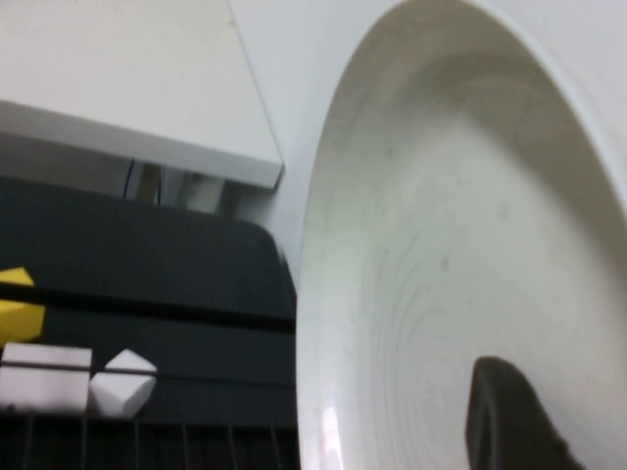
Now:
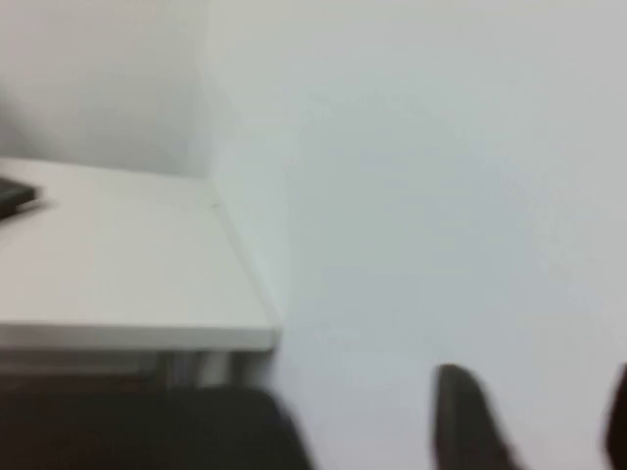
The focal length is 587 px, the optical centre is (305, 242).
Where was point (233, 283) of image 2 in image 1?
[240, 109]
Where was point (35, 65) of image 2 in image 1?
out of view
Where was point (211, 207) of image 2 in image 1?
[224, 25]
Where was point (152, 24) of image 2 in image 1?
out of view
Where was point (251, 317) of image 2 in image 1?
[255, 149]
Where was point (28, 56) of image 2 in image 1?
out of view
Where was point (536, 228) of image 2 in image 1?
out of view
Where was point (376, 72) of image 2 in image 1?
out of view
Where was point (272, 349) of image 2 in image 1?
[274, 189]
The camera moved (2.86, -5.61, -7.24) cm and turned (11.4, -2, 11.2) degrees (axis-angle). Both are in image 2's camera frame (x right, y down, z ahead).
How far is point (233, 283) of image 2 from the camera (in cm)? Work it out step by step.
Same point in image 1: (240, 109)
Lens distortion: small
With the camera's turn undone = (240, 109) rotated by (-11.4, 2, -11.2) degrees = (249, 240)
Shift in y = 240 − 283 = -43 px
Pixels from centre = 240 − 242 = -2 px
Depth = (focal length × move down − pixels from centre × move ahead) ÷ shift = (587 × (-5.61) − (-2) × (-7.24)) ÷ (-43) = (-3293.07 − 14.48) ÷ (-43) = -3307.55 ÷ (-43) = 76.9 cm
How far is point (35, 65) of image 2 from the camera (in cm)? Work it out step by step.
Same point in image 1: out of view, so can't triangulate
Depth by eye ≈ 115.9 cm
